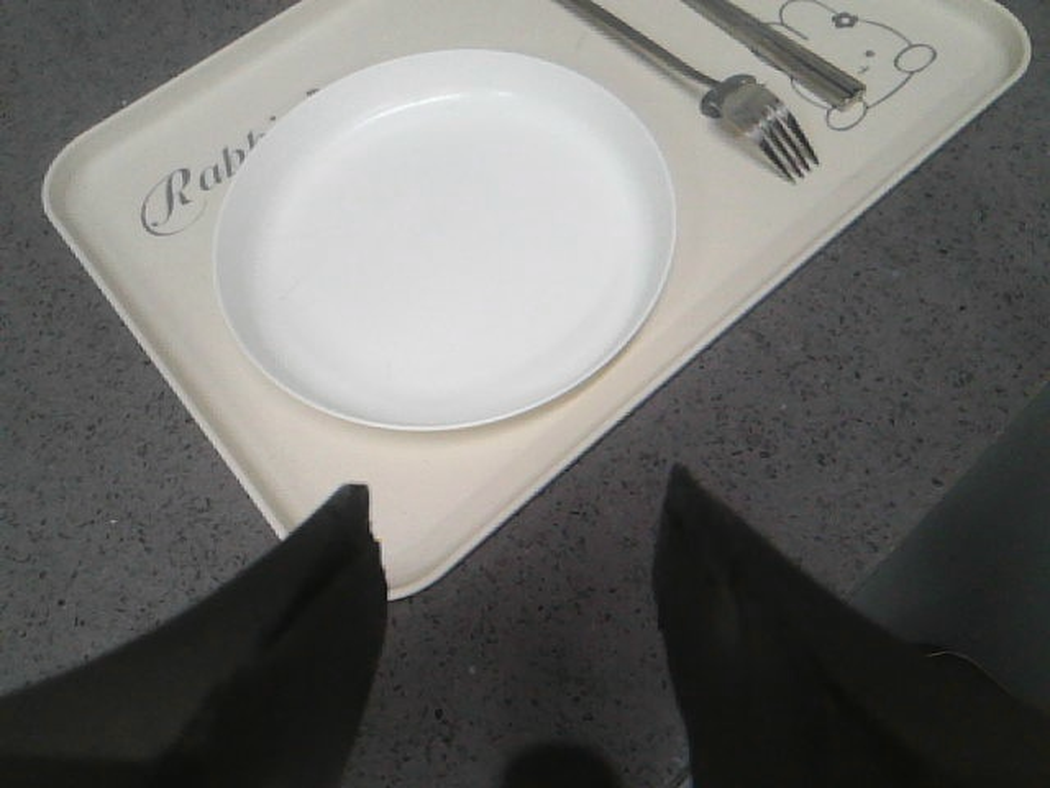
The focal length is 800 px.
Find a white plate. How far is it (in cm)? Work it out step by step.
Position in the image: (447, 233)
Endpoints: (215, 261), (673, 217)
Span in the image = √((673 - 215)² + (261 - 217)²) = 460 px
Real span ≈ 18.4 cm
Depth = focal length × real span / span in the image = 800 × 18.4 / 460 = 32.0 cm
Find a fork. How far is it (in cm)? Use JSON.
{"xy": [745, 105], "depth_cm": 34.3}
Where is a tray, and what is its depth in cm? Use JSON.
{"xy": [133, 189], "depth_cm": 36.9}
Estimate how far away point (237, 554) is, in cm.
28.6
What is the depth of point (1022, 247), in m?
0.315
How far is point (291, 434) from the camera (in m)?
0.305
